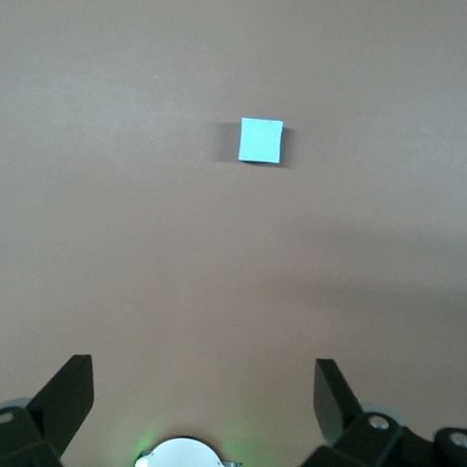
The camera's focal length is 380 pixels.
depth reading for the light sky-blue block ... 54 cm
the light sky-blue block_width ... 6 cm
